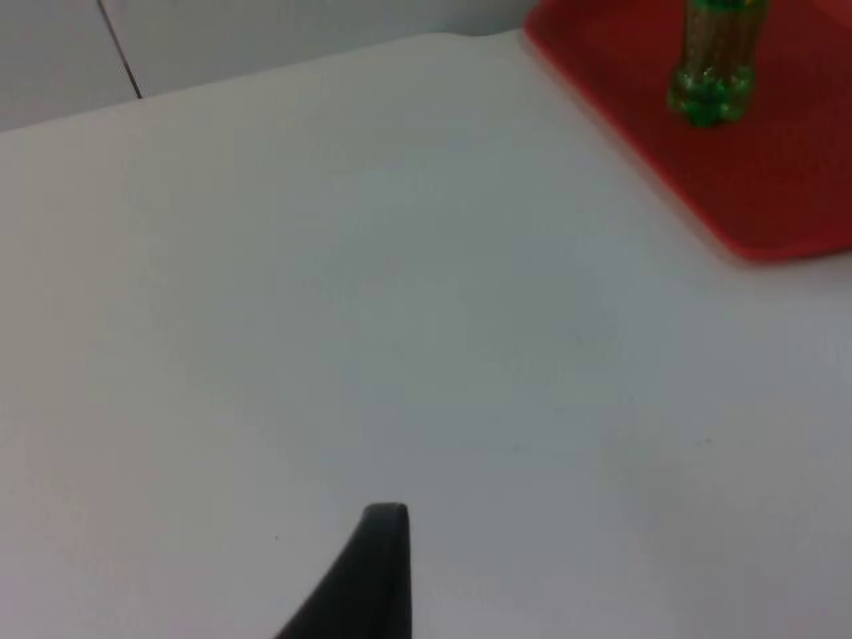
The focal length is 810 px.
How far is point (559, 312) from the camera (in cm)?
52.2
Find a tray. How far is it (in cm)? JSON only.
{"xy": [784, 175], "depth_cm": 58.1}
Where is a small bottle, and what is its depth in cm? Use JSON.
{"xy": [711, 60], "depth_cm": 58.7}
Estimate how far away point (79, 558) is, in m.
0.439
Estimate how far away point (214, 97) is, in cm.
71.8
